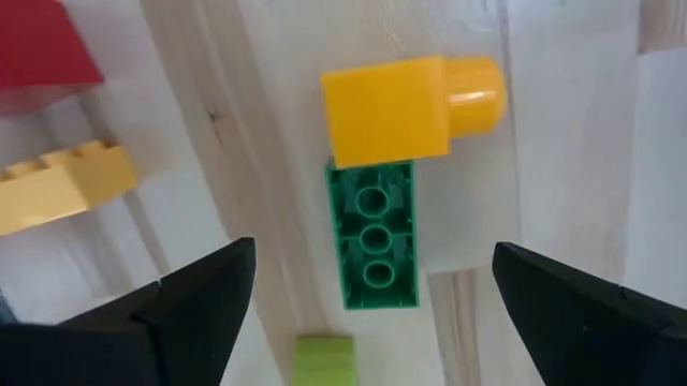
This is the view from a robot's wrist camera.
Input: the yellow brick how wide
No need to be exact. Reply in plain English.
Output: Approximately 3 cm.
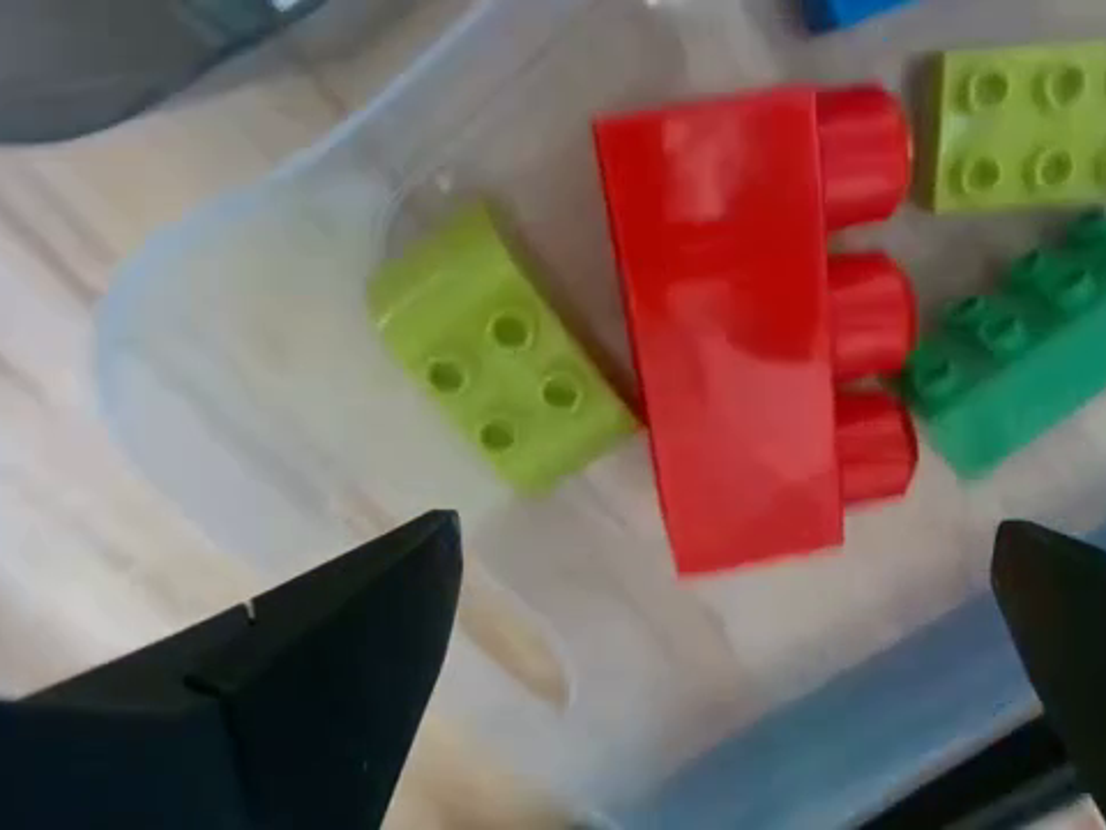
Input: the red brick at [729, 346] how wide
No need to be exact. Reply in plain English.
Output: Approximately 6 cm.
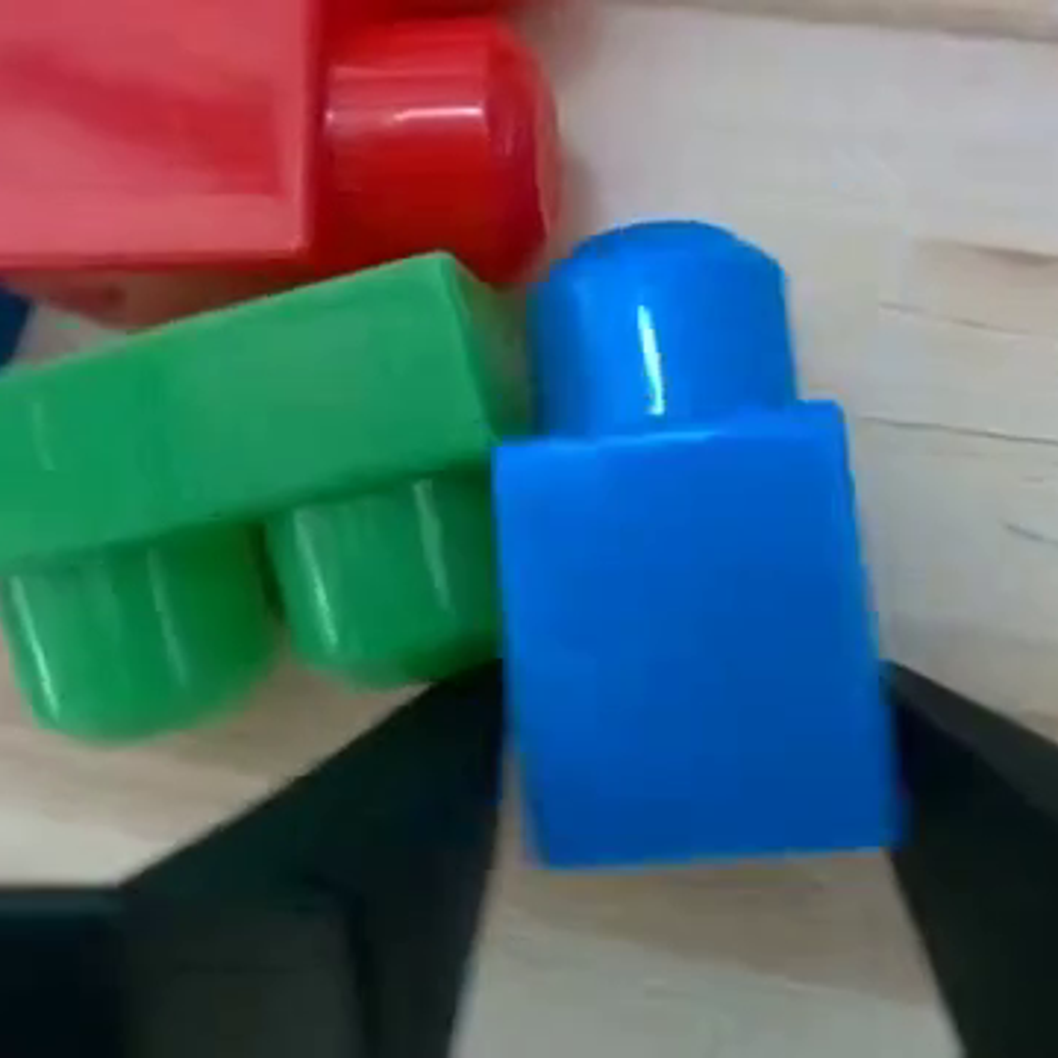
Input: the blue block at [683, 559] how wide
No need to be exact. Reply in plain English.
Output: Approximately 3 cm.
